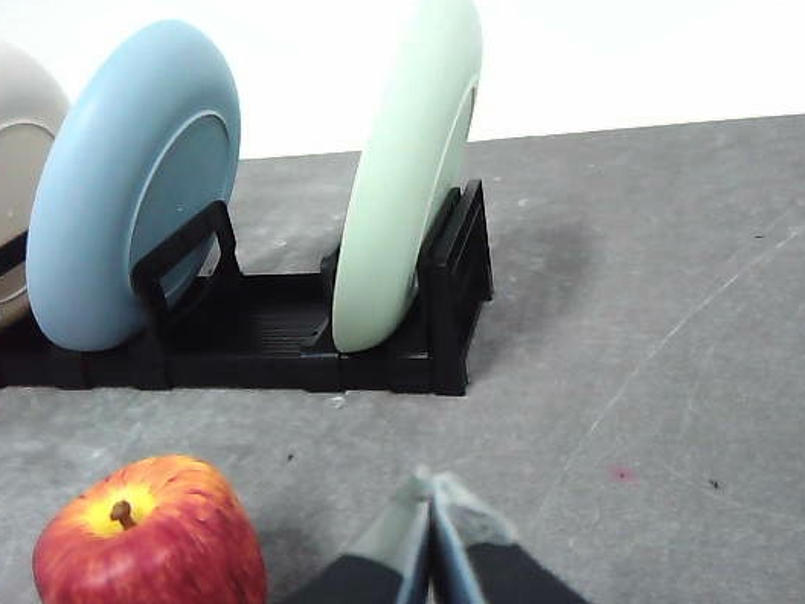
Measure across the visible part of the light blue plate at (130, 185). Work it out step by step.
Real span ~ 18.8 cm
Opposite edges: (70, 349), (198, 29)
Span in pixels = sqrt((198 - 70)**2 + (349 - 29)**2) = 345 px
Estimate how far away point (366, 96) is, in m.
0.764
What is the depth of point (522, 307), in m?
0.436
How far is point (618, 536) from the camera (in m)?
0.273
